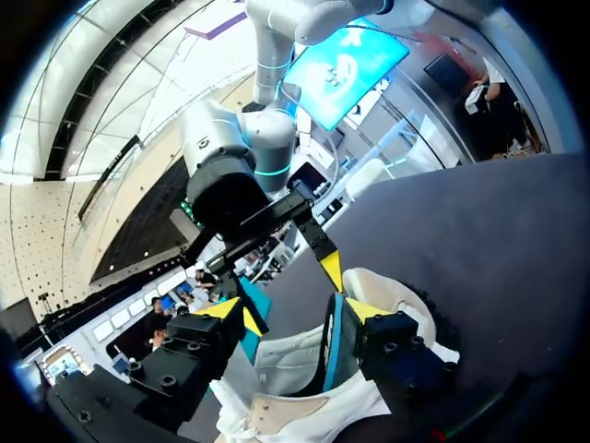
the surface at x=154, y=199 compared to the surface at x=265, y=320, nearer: The surface at x=265, y=320.
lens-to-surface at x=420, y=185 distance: 409 mm.
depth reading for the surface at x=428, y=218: 290 mm.
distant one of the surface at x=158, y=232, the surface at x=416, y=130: The surface at x=158, y=232.
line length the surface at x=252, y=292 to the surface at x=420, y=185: 623 mm.
